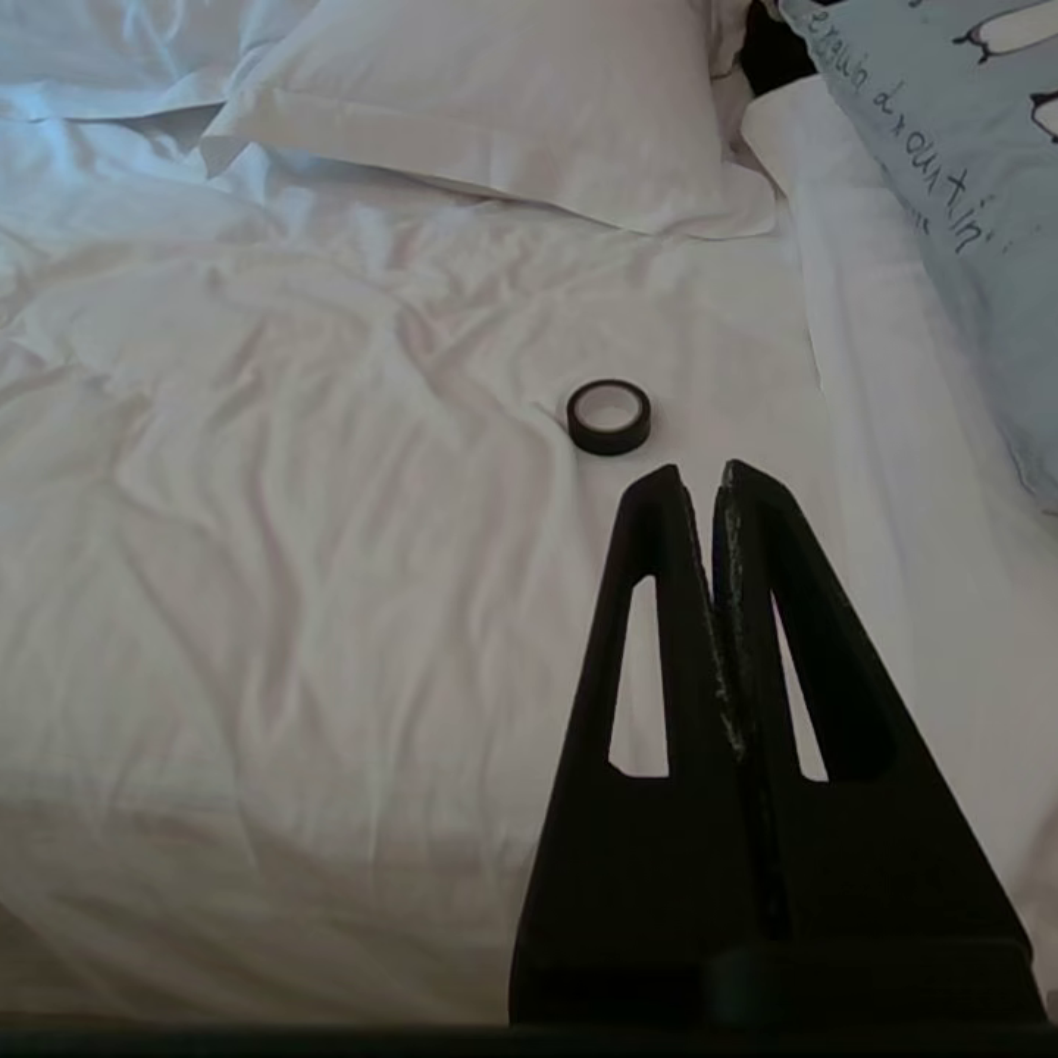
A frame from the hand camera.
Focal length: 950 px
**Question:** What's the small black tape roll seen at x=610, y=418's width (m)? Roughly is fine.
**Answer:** Approx. 0.06 m

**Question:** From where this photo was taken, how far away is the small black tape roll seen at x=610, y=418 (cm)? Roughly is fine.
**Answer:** Approx. 62 cm

